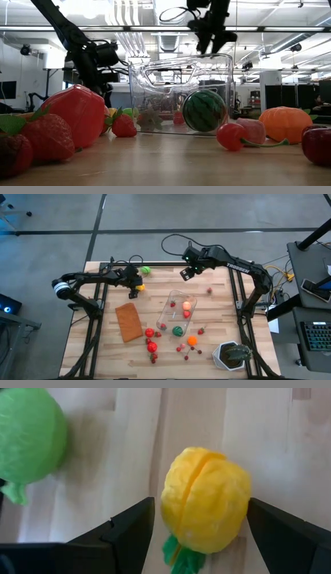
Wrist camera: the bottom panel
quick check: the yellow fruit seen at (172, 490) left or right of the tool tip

left

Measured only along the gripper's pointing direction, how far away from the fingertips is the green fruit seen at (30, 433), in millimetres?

21

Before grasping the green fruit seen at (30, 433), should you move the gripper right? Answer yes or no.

No.

